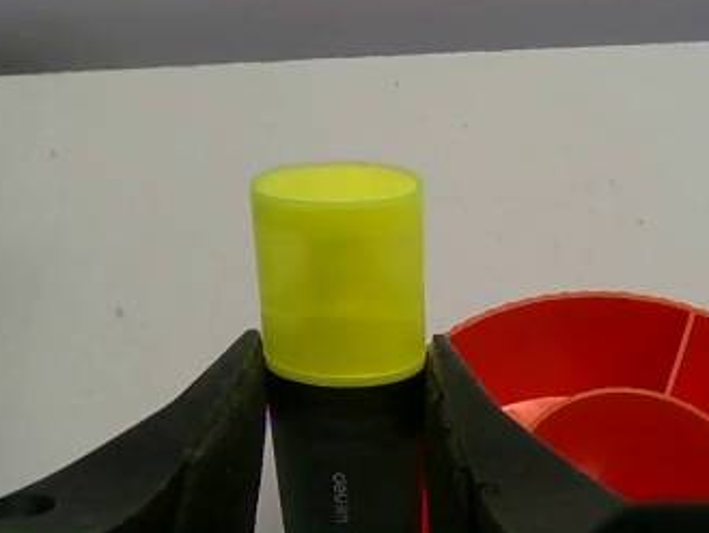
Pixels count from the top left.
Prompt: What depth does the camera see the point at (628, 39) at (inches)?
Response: 18.9 inches or so.

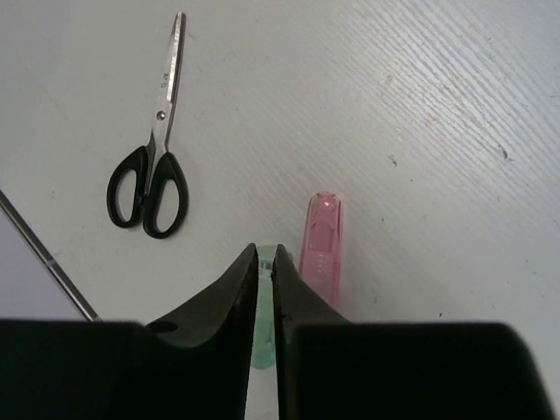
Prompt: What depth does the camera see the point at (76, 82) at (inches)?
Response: 12.1 inches or so.

